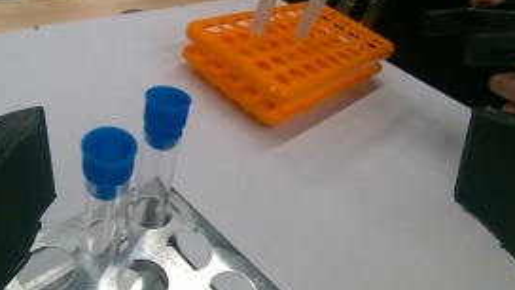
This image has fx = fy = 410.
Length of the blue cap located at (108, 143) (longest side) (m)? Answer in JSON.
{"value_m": 0.022}
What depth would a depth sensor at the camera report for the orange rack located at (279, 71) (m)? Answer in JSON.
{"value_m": 0.360}
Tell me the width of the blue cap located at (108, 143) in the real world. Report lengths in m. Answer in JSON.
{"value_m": 0.014}
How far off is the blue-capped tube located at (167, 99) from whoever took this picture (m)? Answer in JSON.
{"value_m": 0.147}
